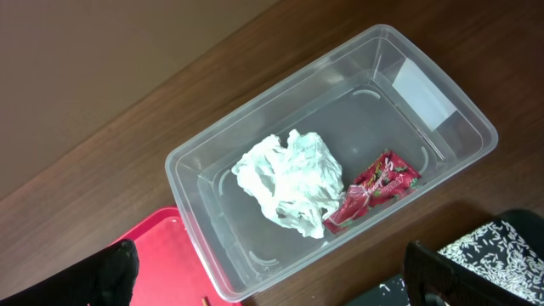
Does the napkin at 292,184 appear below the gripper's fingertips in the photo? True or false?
False.
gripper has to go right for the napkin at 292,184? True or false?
true
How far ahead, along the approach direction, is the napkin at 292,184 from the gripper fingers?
The napkin at 292,184 is 0.237m ahead.
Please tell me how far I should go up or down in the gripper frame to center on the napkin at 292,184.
Move the gripper 0.115m down.
